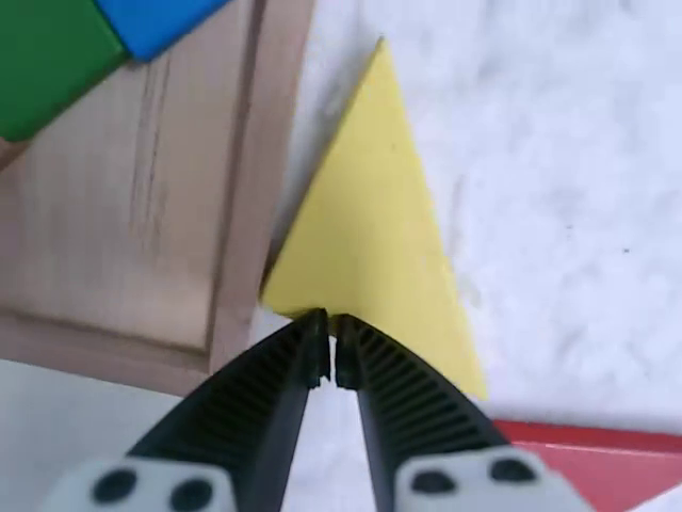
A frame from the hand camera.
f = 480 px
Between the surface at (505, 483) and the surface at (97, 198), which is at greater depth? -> The surface at (97, 198)
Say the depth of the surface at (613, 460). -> Approx. 13.5 centimetres
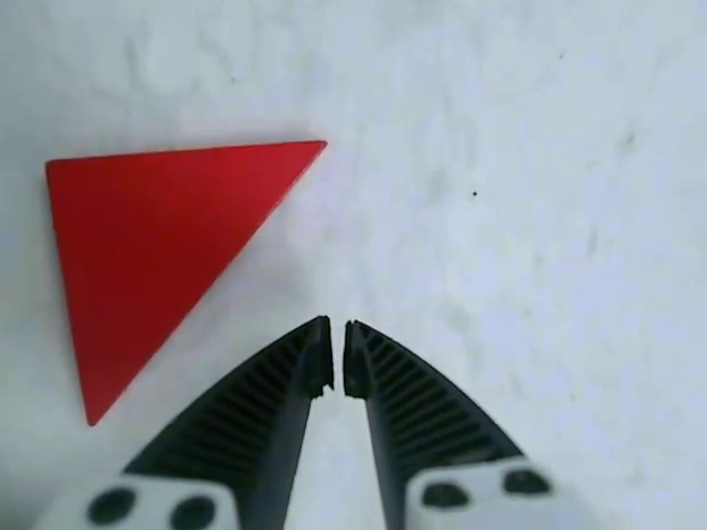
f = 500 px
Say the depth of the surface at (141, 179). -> Approx. 12.7 centimetres
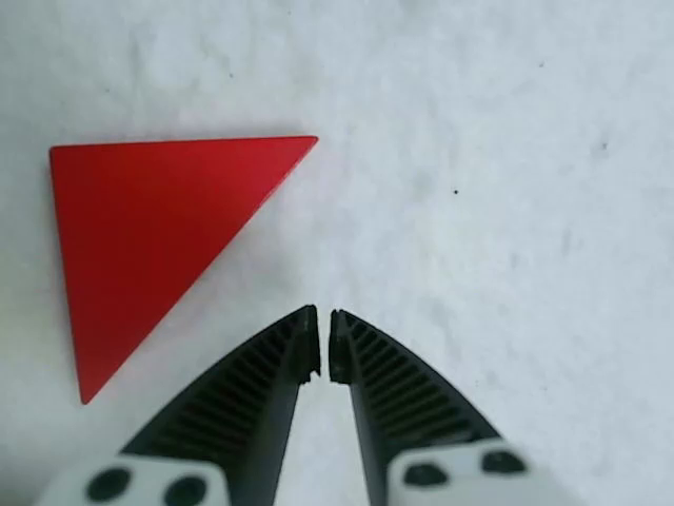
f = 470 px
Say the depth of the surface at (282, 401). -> Approx. 10.3 centimetres
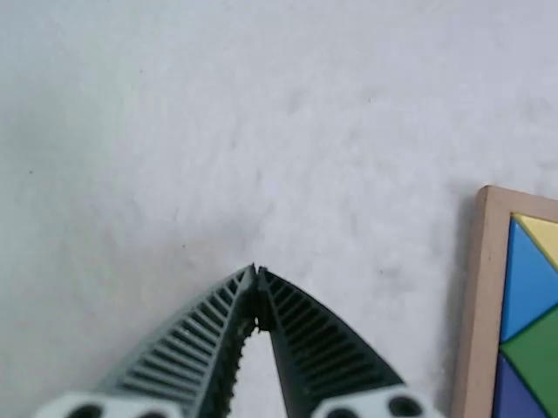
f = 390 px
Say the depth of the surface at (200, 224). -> Approx. 15.9 centimetres
